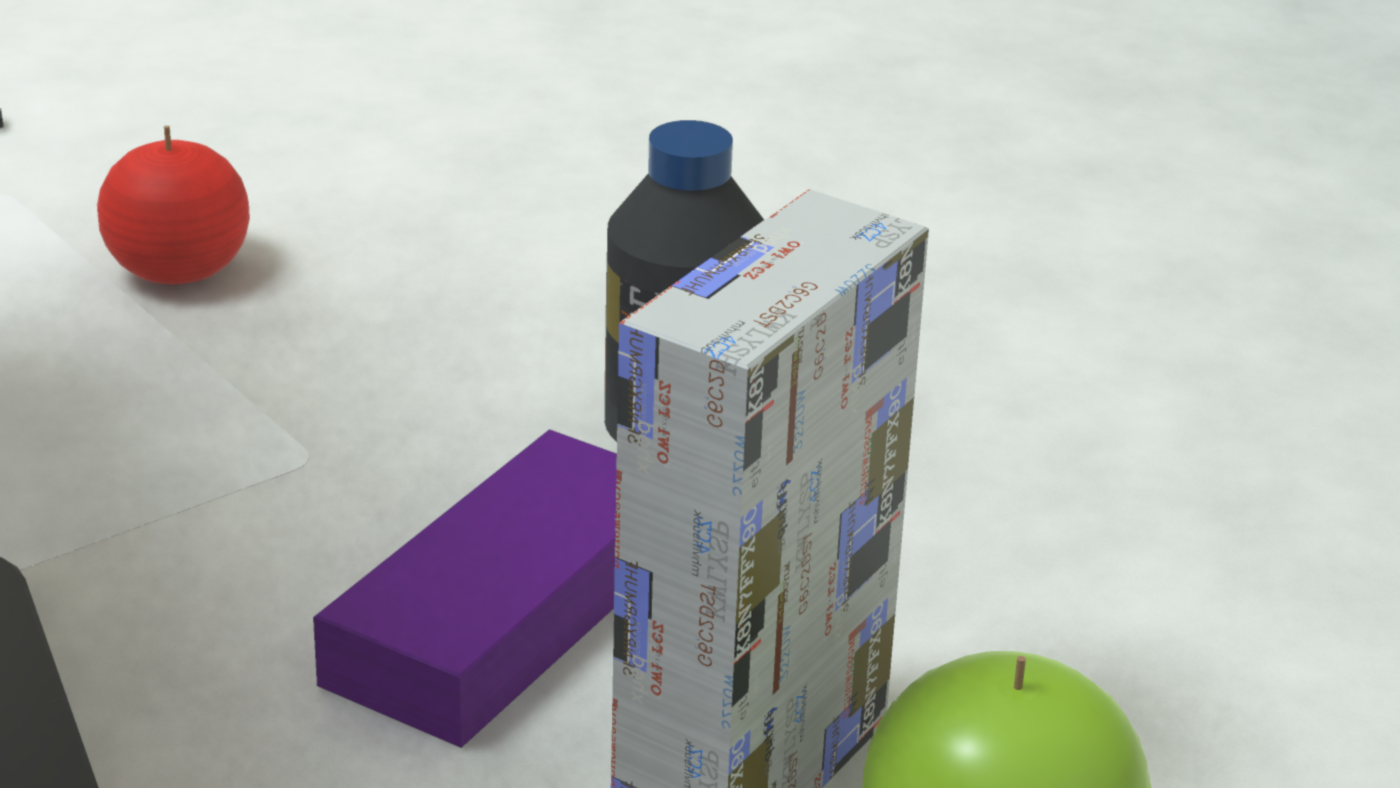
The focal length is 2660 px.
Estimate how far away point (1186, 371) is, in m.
1.047
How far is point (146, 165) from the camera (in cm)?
105.1
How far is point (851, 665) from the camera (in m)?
0.812
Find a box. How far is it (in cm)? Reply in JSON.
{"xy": [480, 595], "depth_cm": 85.5}
